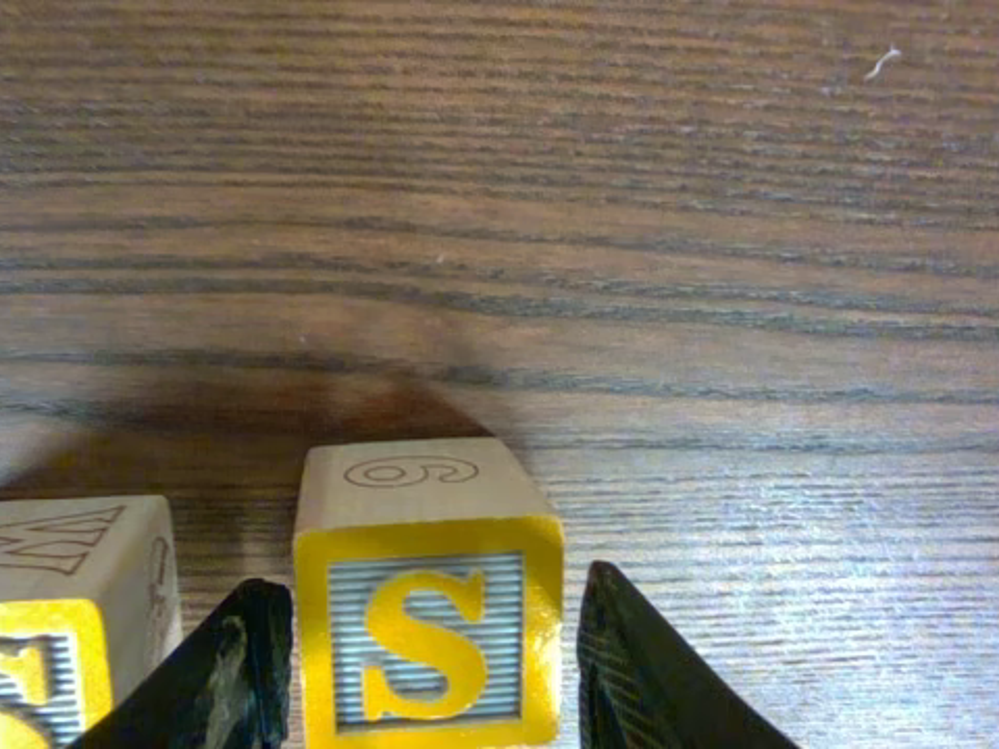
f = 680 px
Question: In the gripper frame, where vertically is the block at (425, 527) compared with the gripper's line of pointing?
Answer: 2.4 cm up

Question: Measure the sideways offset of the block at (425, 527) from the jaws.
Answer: 0.3 cm right

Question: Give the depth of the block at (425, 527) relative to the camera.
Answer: 7.6 cm

